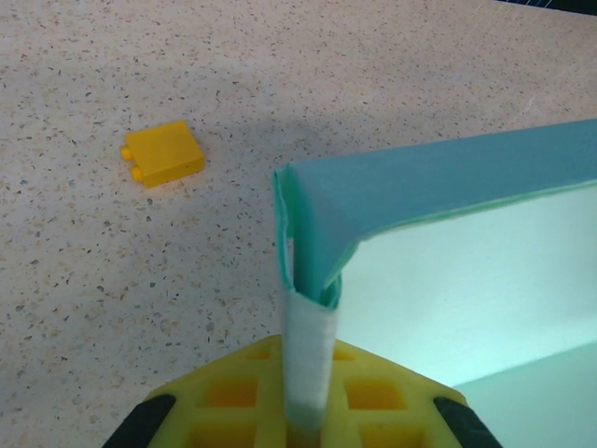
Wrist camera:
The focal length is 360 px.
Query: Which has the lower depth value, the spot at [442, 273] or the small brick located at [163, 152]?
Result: spot at [442, 273]
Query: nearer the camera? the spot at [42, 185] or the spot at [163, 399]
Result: spot at [163, 399]
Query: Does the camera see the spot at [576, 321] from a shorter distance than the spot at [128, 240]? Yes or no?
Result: yes
